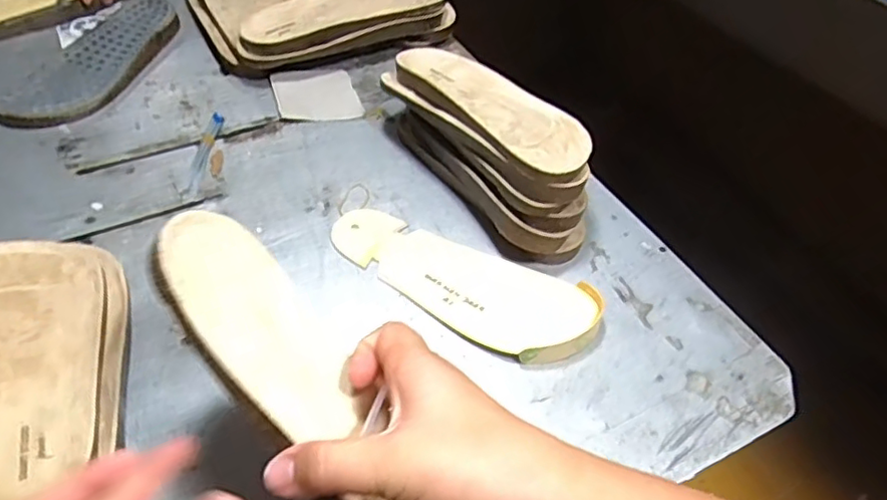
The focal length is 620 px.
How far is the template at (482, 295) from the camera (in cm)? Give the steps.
Opposite edges: (330, 238), (598, 332)
Physical span parallel to the image plane ≈ 26.3 cm
Span in the image = √((598 - 330)² + (332 - 238)²) = 284 px
Distance = focal length × physical span / span in the image = 620 × 26.3 / 284 = 57.4 cm
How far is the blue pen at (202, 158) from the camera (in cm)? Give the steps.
Opposite edges: (219, 113), (187, 194)
Physical span parallel to the image plane ≈ 9.5 cm
Span in the image = √((219 - 187)² + (194 - 113)²) = 87 px
Distance = focal length × physical span / span in the image = 620 × 9.5 / 87 = 67.7 cm
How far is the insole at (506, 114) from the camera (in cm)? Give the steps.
Opposite edges: (403, 51), (586, 163)
Physical span parallel to the image plane ≈ 21.9 cm
Span in the image = √((586 - 403)² + (163 - 51)²) = 215 px
Distance = focal length × physical span / span in the image = 620 × 21.9 / 215 = 63.2 cm
